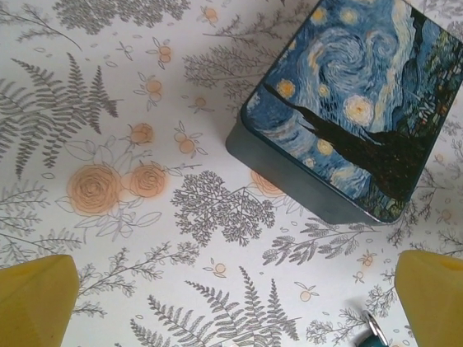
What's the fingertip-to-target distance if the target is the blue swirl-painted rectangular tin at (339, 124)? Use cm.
I'd put it at 15.3 centimeters.

